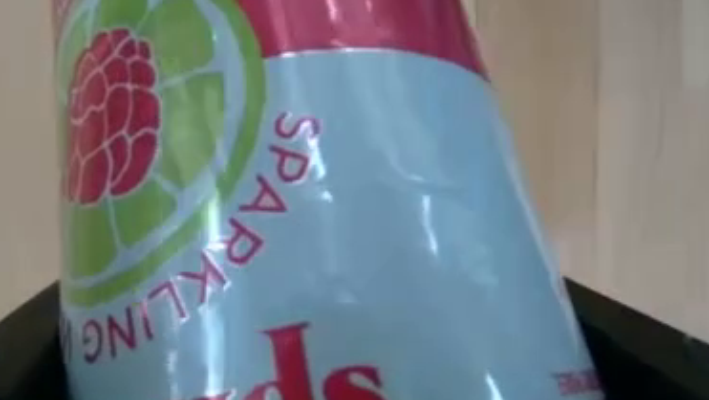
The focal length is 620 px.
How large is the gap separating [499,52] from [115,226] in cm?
19.3

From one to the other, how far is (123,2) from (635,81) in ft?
0.72

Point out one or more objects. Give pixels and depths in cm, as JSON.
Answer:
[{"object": "can", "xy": [274, 207], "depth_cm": 6.3}]

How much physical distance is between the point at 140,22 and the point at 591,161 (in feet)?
0.69

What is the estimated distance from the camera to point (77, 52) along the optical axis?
7.8 cm

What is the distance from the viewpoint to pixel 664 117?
0.836ft

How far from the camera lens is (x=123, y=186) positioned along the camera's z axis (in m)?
0.07

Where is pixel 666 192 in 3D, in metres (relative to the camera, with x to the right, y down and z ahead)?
(0.118, -0.003, 0.261)

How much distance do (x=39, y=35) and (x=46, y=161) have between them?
0.04m

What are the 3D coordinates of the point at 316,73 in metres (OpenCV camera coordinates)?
(-0.004, -0.014, 0.068)

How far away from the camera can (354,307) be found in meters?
0.06

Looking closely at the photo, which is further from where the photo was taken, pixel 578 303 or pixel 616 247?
pixel 616 247

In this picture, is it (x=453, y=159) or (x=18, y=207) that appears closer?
(x=453, y=159)

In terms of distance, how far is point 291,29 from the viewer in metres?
0.07

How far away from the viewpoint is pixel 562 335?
7.2cm

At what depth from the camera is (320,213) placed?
0.06 m

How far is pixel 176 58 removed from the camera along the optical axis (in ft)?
0.23

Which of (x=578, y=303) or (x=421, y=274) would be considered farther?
(x=578, y=303)
